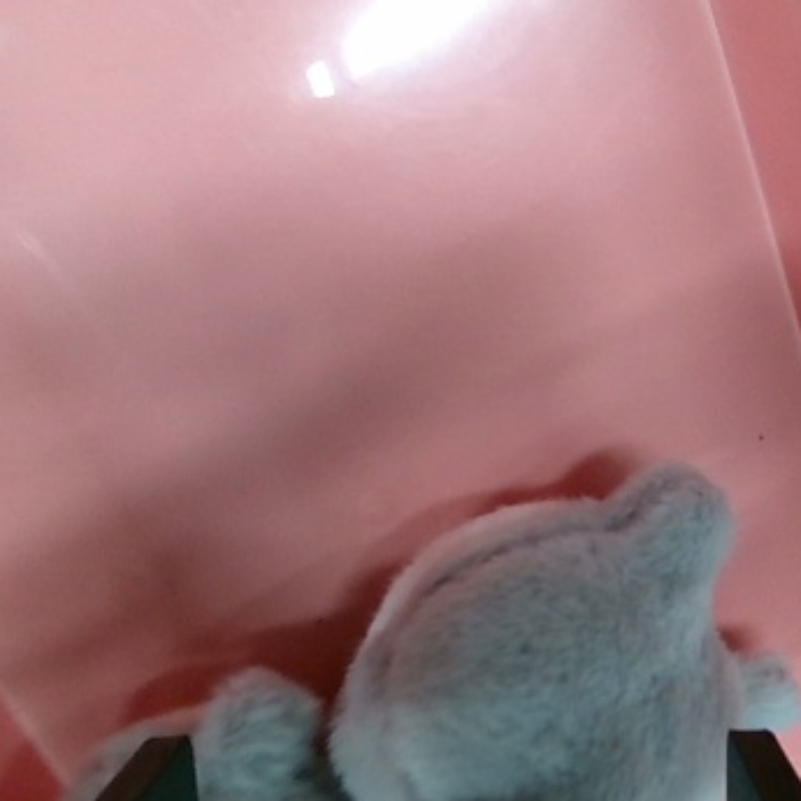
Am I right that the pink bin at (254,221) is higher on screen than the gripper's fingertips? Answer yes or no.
Yes

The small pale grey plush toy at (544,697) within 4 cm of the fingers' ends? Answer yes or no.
Yes

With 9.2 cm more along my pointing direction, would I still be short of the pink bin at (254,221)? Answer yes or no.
No

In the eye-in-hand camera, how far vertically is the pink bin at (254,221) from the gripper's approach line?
9.8 cm up

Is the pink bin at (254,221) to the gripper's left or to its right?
Left

